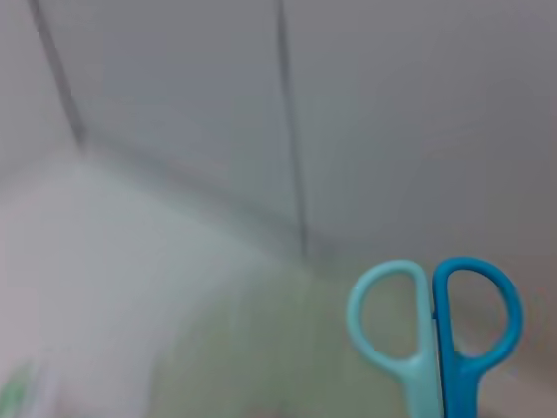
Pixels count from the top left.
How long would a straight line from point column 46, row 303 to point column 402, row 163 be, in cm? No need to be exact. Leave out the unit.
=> 39
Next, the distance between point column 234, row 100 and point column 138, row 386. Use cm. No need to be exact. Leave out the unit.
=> 27
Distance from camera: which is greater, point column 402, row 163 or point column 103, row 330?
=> point column 103, row 330
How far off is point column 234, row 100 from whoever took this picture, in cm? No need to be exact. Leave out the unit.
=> 58
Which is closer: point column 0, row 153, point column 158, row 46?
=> point column 158, row 46
